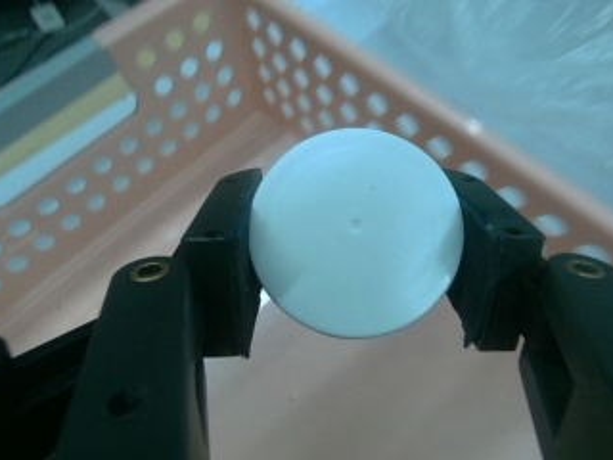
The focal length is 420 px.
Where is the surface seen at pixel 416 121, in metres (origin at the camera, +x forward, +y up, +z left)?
(0.148, 0.039, -0.040)

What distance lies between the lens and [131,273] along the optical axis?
0.077 metres

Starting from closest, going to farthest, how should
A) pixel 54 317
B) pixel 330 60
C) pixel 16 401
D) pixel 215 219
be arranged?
pixel 16 401 < pixel 215 219 < pixel 330 60 < pixel 54 317

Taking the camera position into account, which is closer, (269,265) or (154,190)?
(269,265)

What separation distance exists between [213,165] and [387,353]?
13.5 centimetres

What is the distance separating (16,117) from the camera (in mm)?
161

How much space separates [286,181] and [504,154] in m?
0.075

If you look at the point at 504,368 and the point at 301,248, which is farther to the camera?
the point at 504,368

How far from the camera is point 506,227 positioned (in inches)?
3.18

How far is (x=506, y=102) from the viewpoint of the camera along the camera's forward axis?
0.744ft

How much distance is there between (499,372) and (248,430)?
4.28 inches

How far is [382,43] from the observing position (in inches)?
10.28

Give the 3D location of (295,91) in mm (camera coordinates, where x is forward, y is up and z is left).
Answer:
(200, 67, 5)

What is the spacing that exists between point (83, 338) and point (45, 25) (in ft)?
5.263

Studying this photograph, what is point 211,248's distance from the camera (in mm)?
79

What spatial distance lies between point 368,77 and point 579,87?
0.496 feet

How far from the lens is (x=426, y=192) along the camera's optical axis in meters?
0.093

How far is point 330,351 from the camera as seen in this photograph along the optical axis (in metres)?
0.183

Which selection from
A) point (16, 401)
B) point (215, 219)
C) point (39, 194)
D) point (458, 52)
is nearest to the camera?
point (16, 401)

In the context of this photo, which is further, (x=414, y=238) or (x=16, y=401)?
(x=414, y=238)

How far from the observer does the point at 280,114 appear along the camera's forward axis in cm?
22.9

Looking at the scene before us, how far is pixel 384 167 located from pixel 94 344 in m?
0.067

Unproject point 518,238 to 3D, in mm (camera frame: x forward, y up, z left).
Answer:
(77, -2, -40)
